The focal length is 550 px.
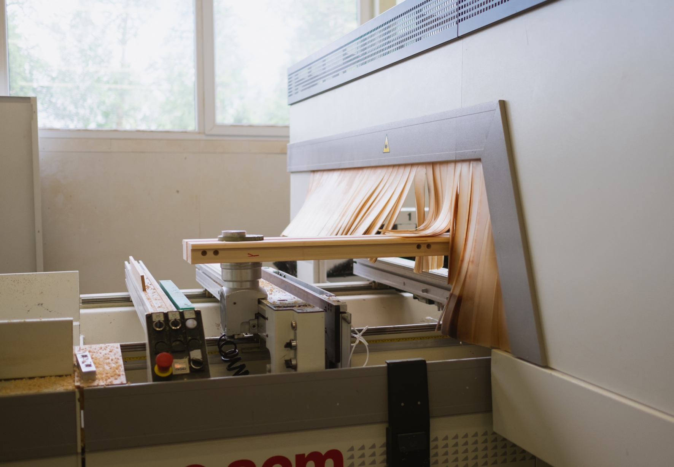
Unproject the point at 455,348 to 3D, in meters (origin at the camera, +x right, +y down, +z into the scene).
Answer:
(0.34, 0.33, 1.56)

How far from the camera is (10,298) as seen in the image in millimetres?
1543

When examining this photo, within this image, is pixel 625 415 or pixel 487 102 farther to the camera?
pixel 487 102

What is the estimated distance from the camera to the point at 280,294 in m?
1.51

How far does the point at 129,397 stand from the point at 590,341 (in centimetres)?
91

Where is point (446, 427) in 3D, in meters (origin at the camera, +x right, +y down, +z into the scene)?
(0.26, 0.46, 1.29)

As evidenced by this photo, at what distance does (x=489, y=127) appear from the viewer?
4.25 feet

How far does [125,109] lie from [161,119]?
0.80ft

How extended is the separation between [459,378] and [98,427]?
78 centimetres

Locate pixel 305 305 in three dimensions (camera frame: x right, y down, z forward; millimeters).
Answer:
(-76, 172, 1304)

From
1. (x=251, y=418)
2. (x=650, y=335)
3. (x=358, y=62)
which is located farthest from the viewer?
(x=358, y=62)

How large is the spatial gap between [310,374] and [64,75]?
3.34 metres

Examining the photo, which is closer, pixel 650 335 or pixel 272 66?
pixel 650 335

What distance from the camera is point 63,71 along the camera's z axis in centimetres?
366

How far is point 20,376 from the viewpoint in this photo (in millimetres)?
1104

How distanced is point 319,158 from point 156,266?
206cm

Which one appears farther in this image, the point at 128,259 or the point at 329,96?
the point at 128,259

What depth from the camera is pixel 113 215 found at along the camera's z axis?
3777 millimetres

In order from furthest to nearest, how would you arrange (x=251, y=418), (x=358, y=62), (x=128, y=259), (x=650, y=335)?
(x=128, y=259) > (x=358, y=62) > (x=251, y=418) > (x=650, y=335)

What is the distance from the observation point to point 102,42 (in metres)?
3.71

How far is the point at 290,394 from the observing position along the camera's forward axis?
3.82 feet

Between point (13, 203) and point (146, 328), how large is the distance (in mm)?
2487

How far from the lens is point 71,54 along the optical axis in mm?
3662
